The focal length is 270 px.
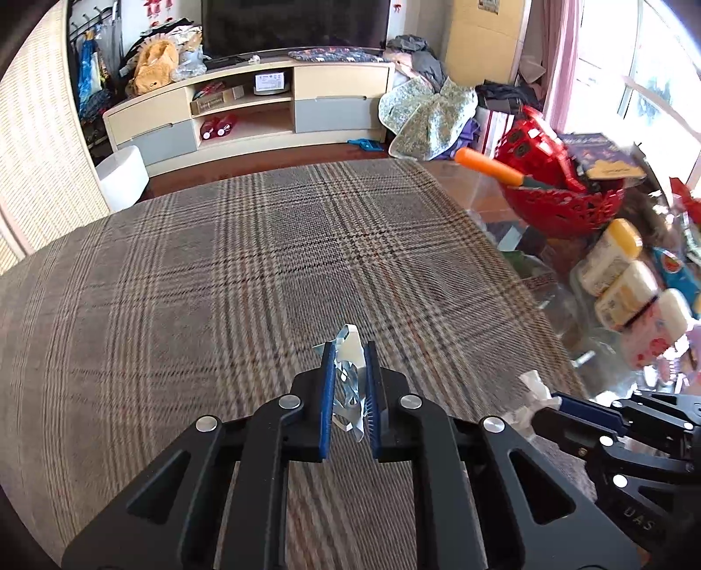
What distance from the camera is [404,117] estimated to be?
1.182 metres

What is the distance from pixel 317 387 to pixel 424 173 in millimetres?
344

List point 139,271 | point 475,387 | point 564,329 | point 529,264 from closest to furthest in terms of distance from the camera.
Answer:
point 475,387 → point 139,271 → point 564,329 → point 529,264

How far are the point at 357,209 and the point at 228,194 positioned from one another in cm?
16.6

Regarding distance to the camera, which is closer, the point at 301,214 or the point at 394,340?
the point at 394,340

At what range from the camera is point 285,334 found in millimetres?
195

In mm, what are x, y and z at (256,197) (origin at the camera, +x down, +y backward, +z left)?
(-101, -298, 113)

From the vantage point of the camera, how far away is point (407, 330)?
8.04 inches

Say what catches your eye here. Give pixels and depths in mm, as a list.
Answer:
- plaid cloth (263, 245): 250 mm
- silvery wrapper scrap (349, 377): 117 mm

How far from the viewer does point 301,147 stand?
49.36 inches

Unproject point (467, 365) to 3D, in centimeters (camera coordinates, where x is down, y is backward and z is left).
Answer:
(6.4, -18.7, -8.9)

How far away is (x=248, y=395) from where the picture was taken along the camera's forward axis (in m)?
0.163

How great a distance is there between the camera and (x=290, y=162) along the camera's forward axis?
1167 mm

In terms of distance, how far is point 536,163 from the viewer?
0.269 metres

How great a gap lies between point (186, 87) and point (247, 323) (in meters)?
1.291

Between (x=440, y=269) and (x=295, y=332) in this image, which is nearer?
(x=295, y=332)

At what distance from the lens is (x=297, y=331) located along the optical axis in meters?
0.198

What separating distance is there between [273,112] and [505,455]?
1.698m
